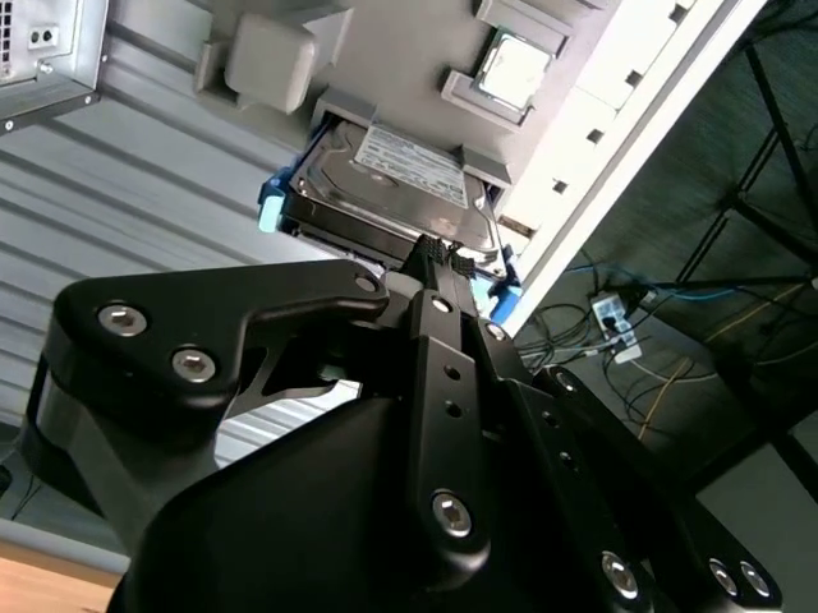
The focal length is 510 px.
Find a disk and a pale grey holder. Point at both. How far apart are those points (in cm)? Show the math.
Disk: at (398, 179), depth ≈ 24.8 cm
Pale grey holder: at (270, 58), depth ≈ 18.5 cm
Gap across the image ≈ 5.5 cm
Depth gap = 24.8 − 18.5 = 6.3 cm
Distance = √(gap across the image² + depth gap²) = √(5.5² + 6.3²) = 8.4 cm
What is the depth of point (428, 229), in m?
0.216
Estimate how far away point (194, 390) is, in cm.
6.8
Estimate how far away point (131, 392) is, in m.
0.067
